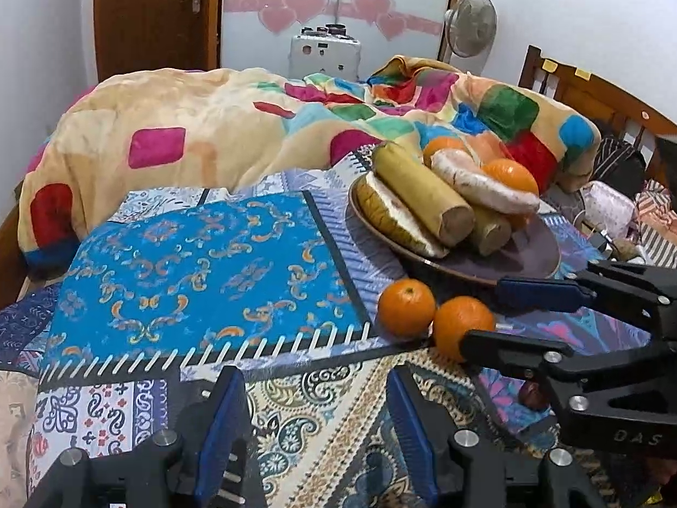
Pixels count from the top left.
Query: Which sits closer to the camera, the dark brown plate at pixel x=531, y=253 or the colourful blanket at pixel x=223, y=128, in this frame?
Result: The dark brown plate
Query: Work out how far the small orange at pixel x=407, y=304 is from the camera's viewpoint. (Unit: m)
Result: Approximately 0.174 metres
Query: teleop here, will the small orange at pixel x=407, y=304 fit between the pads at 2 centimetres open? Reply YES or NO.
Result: NO
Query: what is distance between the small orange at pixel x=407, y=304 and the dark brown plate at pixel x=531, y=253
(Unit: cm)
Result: Approximately 15.8 centimetres
